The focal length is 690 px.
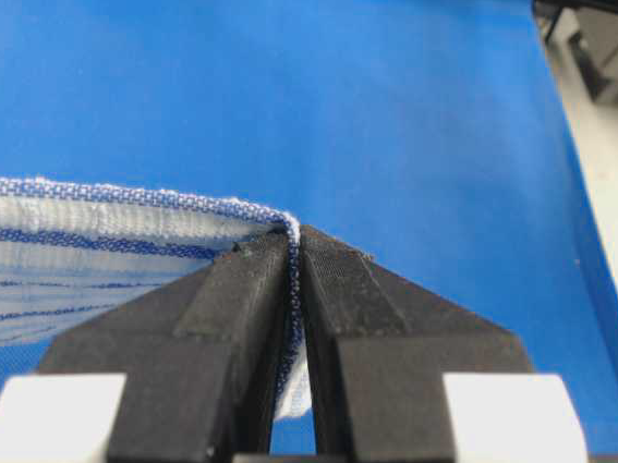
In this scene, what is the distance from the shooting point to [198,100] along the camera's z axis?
0.36 m

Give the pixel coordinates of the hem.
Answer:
[292, 248]

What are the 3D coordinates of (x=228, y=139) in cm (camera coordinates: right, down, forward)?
(-4.1, -4.6, 35.0)

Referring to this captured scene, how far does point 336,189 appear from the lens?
35.6 cm

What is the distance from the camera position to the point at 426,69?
0.42 meters

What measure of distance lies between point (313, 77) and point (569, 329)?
19.1 cm

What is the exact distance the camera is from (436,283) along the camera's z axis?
1.133 feet

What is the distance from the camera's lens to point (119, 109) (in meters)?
0.34

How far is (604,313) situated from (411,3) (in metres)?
0.22

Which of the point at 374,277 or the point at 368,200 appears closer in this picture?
the point at 374,277

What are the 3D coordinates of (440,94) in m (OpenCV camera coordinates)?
(0.078, -0.081, 0.412)

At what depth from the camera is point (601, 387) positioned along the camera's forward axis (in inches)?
13.58

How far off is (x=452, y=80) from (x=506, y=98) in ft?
0.12

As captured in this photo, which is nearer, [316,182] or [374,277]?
[374,277]

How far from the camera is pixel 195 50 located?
0.37 m

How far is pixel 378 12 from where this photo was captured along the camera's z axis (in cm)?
42.9

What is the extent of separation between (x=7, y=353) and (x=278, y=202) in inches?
5.54

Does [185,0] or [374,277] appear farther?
[185,0]
